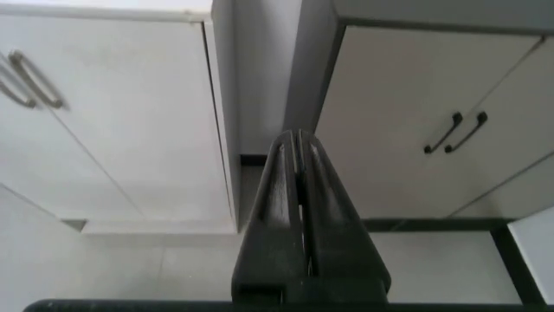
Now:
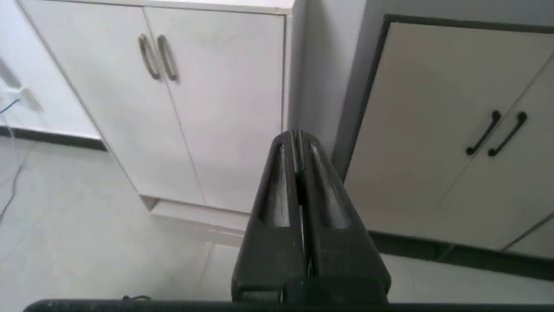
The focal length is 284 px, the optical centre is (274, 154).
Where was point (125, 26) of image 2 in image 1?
out of view
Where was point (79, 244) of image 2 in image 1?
out of view
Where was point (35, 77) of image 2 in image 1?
out of view
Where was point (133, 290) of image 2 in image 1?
out of view
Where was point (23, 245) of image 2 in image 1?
out of view
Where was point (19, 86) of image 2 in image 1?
out of view
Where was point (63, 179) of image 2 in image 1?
out of view
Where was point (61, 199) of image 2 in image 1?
out of view
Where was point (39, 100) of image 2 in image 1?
out of view
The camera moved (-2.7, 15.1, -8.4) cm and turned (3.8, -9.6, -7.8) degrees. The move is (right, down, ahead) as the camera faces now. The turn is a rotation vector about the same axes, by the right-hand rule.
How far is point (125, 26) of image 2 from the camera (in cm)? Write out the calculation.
Same point in image 1: out of view, so can't triangulate
Estimated depth: about 60.8 cm
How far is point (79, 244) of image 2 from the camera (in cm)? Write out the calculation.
Same point in image 1: out of view, so can't triangulate
Estimated depth: about 105.1 cm
